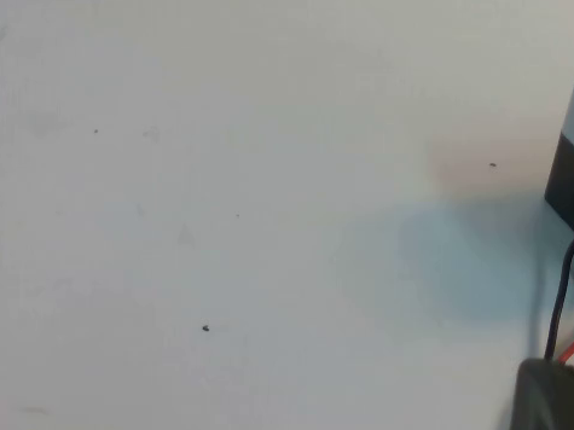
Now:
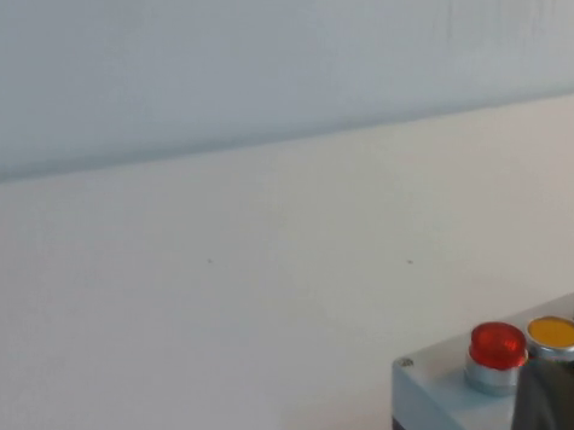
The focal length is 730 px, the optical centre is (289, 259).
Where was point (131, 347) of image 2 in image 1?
[267, 52]
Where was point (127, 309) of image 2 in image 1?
[266, 18]
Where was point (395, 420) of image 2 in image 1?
[564, 138]
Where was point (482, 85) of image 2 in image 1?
out of view
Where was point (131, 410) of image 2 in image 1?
[263, 107]
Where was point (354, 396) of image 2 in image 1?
[508, 130]
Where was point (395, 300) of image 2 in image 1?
[568, 47]
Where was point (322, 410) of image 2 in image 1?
[469, 136]
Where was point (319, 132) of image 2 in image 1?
out of view
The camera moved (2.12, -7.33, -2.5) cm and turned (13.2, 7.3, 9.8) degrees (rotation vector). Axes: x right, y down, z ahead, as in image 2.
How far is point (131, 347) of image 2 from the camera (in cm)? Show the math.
In image 1: (267, 52)
Lens distortion: small
Corrected for the turn = (267, 52) rotated by (-13.2, -7.3, -9.8) degrees = (155, 238)
Disparity in y = 238 - 347 = -109 px
Pixels from centre = 238 - 259 = -21 px
Depth = (focal length × move down - pixels from centre × move ahead) / disparity = (730 × (-7.33) - (-21) × (-2.5)) / (-109) = (-5350.9 - 52.5) / (-109) = -5403.4 / (-109) = 49.6 cm
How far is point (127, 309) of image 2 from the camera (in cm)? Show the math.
In image 1: (266, 18)
Lens distortion: small
Corrected for the turn = (266, 18) rotated by (-13.2, -7.3, -9.8) degrees = (150, 206)
Disparity in y = 206 - 309 = -103 px
Pixels from centre = 206 - 259 = -53 px
Depth = (focal length × move down - pixels from centre × move ahead) / disparity = (730 × (-7.33) - (-53) × (-2.5)) / (-103) = (-5350.9 - 132.5) / (-103) = -5483.4 / (-103) = 53.2 cm
